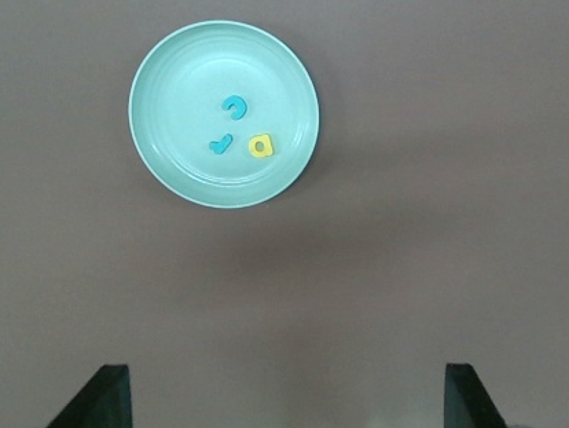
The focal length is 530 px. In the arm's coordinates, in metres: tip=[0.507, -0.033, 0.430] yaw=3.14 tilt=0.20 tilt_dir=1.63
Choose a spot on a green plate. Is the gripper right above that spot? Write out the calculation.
Green plate: pixel (223, 95)
Spot straight below the gripper: (307, 119)
Offset right in the picture ≈ -0.089 m
Offset up in the picture ≈ 0.025 m
Picture right, in the arm's axes = (cos(yaw), sin(yaw)) = (cos(3.14), sin(3.14)) = (-1.000, 0.002)
Picture up, in the arm's axes = (-sin(yaw), cos(yaw)) = (-0.002, -1.000)
Move = offset right × picture right + offset up × picture up = -0.089 × (-1.000, 0.002) + 0.025 × (-0.002, -1.000) = (0.089, -0.025) m
New position = tip + move = (0.507, -0.033) + (0.089, -0.025) = (0.596, -0.058) m
Distance to move = √(0.089² + (-0.025)²) = 0.092 m
Lined up (within 0.02 m)? 0.092 ≥ 0.02, so no
